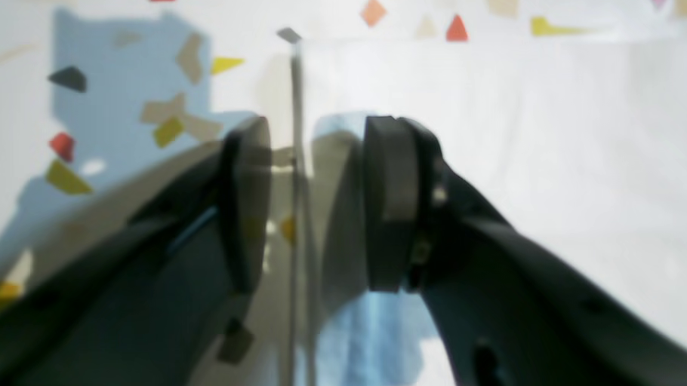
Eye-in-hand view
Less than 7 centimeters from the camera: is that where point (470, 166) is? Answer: No
